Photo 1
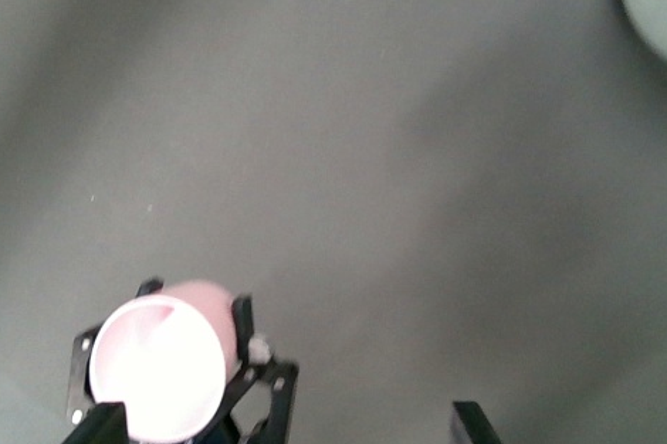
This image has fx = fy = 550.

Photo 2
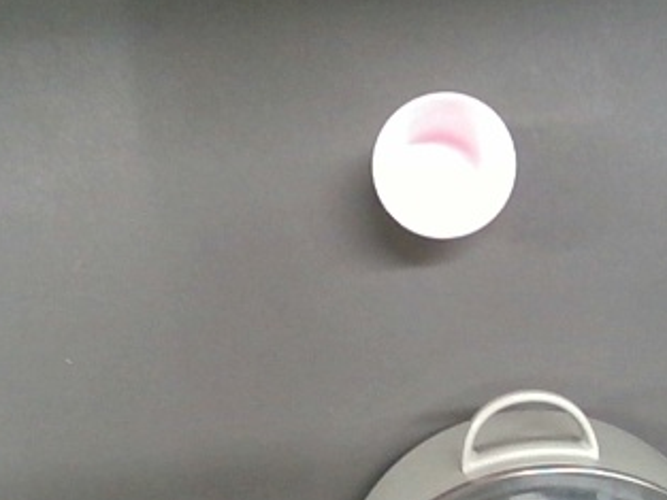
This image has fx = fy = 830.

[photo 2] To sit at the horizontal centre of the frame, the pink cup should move left.
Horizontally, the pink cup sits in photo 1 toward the left.
